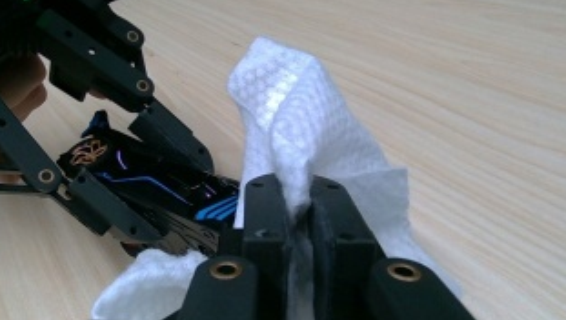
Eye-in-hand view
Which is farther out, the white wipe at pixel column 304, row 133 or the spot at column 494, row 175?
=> spot at column 494, row 175
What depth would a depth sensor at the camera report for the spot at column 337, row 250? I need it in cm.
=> 7.2
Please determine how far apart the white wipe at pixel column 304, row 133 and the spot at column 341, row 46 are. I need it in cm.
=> 23.5
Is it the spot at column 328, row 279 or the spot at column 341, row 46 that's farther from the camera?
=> spot at column 341, row 46
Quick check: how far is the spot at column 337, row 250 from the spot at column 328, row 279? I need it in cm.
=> 0.7
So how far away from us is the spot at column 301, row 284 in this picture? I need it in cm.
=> 9.1
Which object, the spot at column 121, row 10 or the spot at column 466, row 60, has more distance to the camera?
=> spot at column 121, row 10
